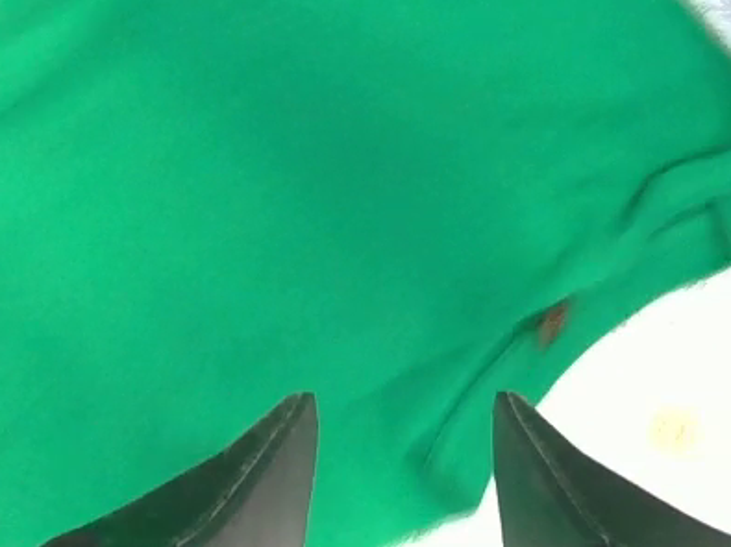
Estimate the true distance between point (341, 274) and point (250, 121). Use centimeters. Reply in plain English.
Just about 5.8 centimetres.
From the viewpoint of this shot, is point (250, 121) under 10 centimetres away? True or false?
False.
Which of point (637, 414) or point (630, 115) is the shorter distance from the camera? Reply in plain English.
Point (630, 115) sits closer.
Report the depth value at point (154, 78). Use centimeters. Reply in plain English.
It's roughly 22.9 centimetres from the lens.
Report the depth value at point (2, 174). Use centimeters. Reply in plain English.
The depth is 23.7 centimetres.
Tell me the distance from the viewpoint to point (341, 274). Use centimeters. Reply in plain English.
The depth is 24.9 centimetres.
